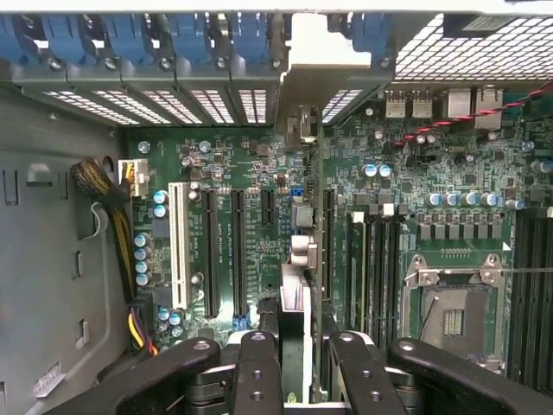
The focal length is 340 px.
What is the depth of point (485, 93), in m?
0.207
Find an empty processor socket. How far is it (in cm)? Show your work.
Position in the image: (454, 316)
Edges: (425, 320), (485, 323)
Size in pixels = √((485 - 425)² + (323 - 320)²) = 60 px
Physical size ≈ 4.5 cm
Distance from the camera = focal length × physical size / size in pixels = 340 × 4.5 / 60 = 25.5 cm
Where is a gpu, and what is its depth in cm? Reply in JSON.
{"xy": [299, 285], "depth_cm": 13.4}
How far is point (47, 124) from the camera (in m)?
0.156
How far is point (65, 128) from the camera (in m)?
0.170
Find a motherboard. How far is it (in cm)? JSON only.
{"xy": [242, 156], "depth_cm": 23.6}
